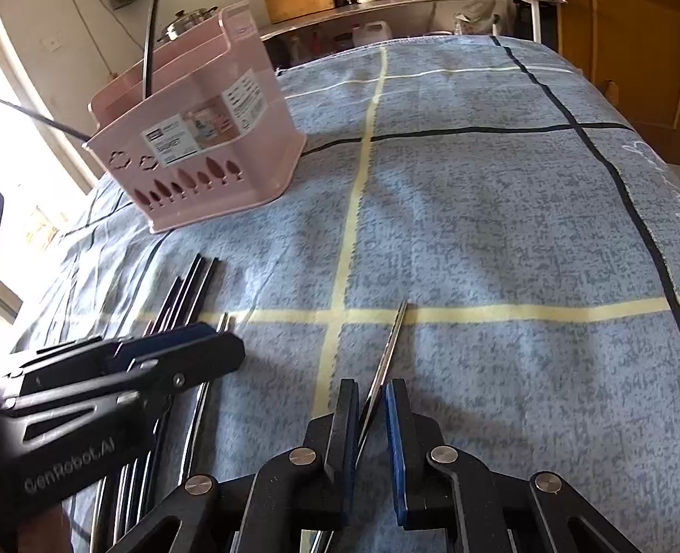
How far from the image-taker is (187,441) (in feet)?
0.44

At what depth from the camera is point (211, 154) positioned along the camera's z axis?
21.0 centimetres

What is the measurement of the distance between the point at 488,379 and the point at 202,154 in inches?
8.57

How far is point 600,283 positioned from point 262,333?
0.16 m

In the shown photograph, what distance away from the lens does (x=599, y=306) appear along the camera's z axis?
0.11m

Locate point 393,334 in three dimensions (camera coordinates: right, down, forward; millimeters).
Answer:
(22, 24, 137)

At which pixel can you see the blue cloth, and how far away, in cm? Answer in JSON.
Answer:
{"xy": [481, 224], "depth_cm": 15.7}

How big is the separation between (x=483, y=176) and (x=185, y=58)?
0.22 m

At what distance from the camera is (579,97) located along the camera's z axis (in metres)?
0.21

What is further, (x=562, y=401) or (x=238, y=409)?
(x=238, y=409)

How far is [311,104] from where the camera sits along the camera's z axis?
32.9 cm

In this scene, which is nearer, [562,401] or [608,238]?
[562,401]

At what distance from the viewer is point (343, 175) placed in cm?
22.0

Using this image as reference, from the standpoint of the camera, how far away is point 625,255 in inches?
4.69

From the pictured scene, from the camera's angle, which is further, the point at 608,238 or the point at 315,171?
the point at 315,171

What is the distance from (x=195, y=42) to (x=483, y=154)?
0.25m

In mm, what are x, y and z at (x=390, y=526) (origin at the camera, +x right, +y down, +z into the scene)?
(16, 85, 91)

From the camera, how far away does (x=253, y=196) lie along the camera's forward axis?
233 mm
